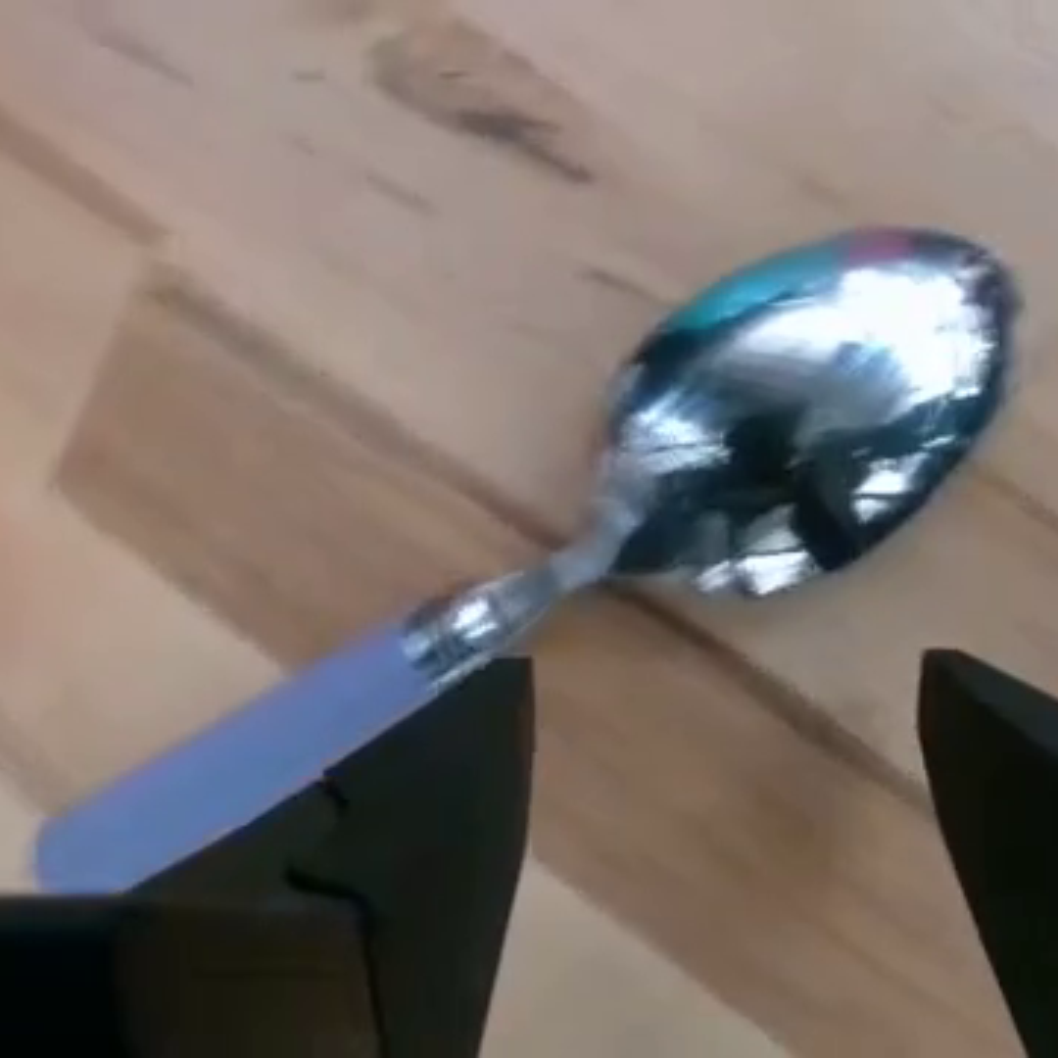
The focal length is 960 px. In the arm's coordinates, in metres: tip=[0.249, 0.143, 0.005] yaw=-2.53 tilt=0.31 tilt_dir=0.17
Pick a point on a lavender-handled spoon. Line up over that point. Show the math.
Lavender-handled spoon: at (656, 530)
Going straight down, the gripper lands at: (755, 656)
Gap right in the picture ≈ -0.010 m
Gap up in the picture ≈ 0.018 m
Picture right, in the arm's axes = (cos(yaw), sin(yaw)) = (cos(-2.53), sin(-2.53)) = (-0.819, -0.574)
Picture up, in the arm's axes = (-sin(yaw), cos(yaw)) = (0.574, -0.819)
Move = gap right × picture right + gap up × picture up = -0.010 × (-0.819, -0.574) + 0.018 × (0.574, -0.819) = (0.019, -0.009) m
Goal = tip + move = (0.249, 0.143) + (0.019, -0.009) = (0.268, 0.134) m
Length of the move = √(0.019² + (-0.009)²) = 0.021 m
Lined up to begin with (within 0.02 m)? 0.021 ≥ 0.02, so no
